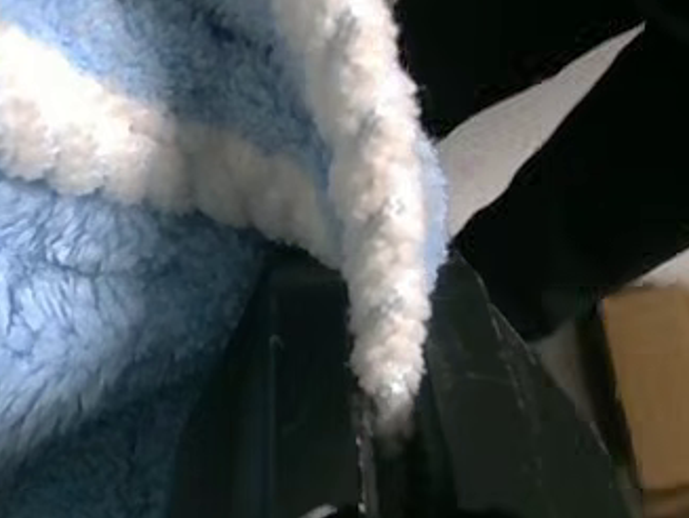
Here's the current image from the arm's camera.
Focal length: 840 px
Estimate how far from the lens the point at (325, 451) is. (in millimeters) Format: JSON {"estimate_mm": 62}
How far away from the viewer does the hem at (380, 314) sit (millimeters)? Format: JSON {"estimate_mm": 68}
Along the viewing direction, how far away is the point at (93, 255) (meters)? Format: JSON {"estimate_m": 0.078}
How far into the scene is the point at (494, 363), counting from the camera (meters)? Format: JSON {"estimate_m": 0.068}
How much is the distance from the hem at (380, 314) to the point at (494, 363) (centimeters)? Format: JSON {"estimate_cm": 1.0}
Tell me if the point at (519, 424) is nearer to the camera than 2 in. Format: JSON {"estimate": false}
